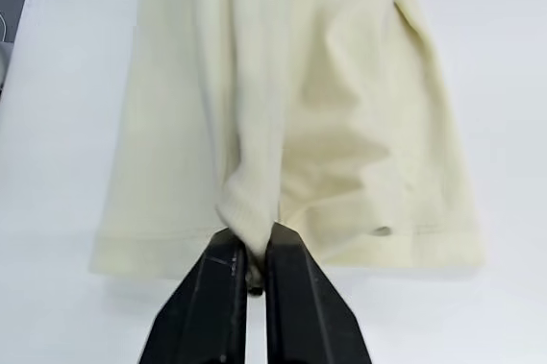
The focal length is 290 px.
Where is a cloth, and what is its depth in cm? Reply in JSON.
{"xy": [360, 184], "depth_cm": 12.4}
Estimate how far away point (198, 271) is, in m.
0.067
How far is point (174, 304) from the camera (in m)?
0.063
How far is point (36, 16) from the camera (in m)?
0.210
